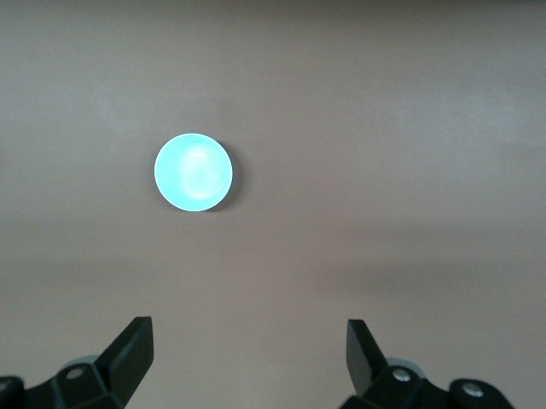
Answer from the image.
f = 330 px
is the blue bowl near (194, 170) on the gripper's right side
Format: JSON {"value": false}
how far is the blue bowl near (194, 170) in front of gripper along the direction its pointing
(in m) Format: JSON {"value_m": 0.397}
